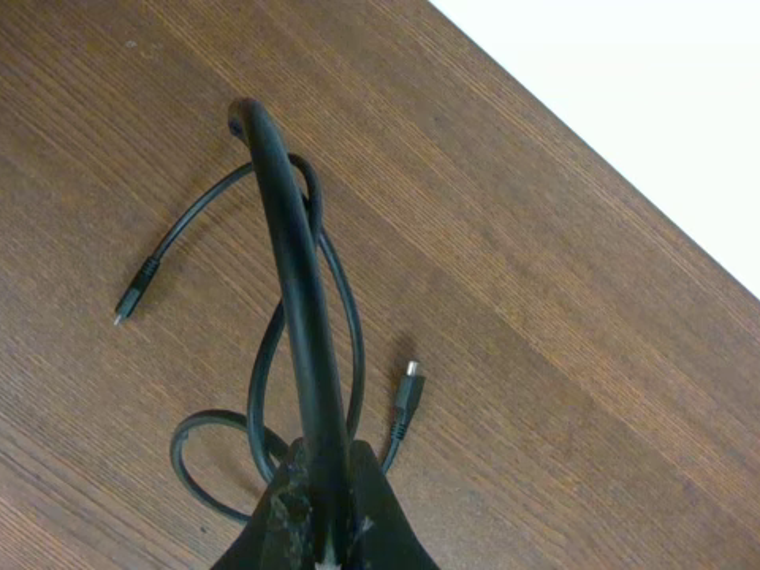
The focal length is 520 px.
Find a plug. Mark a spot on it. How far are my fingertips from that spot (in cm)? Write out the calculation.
Where the fingertips would meet: pixel (336, 468), depth: about 9.5 cm
Plug: pixel (141, 282), depth: about 32.0 cm
Forward = object depth - fingertip depth = 32.0 - 9.5 = 22.5 cm
Right of the fingertips: about -12.4 cm
Down from the fingertips: about -3.6 cm
Straight-line distance = sqrt(forward^2 + right^2 + down^2) = sqrt(22.5^2 + (-12.4)^2 + (-3.6)^2) = 25.9 cm
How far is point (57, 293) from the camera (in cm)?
31.5
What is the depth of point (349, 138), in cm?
35.5
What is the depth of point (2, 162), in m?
0.317
